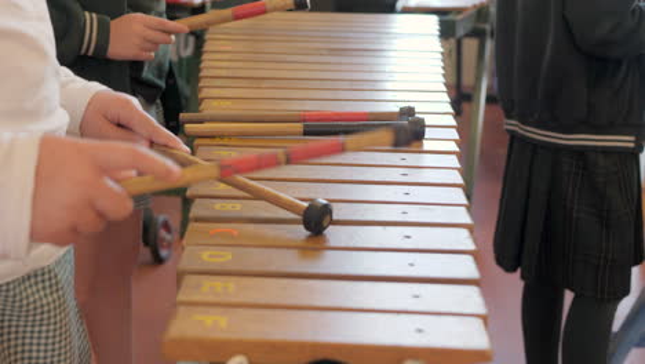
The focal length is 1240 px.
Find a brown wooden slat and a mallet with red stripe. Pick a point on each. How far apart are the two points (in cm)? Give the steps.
Brown wooden slat: pixel (331, 294), depth ≈ 136.6 cm
Mallet with red stripe: pixel (272, 159), depth ≈ 130.2 cm
Gap in the image plane ≈ 16.1 cm
Depth gap = 136.6 - 130.2 = 6.4 cm
Total distance = √(gap in the image plane² + depth gap²) = √(16.1² + 6.4²) = 17.3 cm
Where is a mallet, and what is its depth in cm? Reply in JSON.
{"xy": [299, 128], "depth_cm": 180.9}
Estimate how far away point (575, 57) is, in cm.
224.2
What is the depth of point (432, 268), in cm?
143.8
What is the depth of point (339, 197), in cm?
162.5
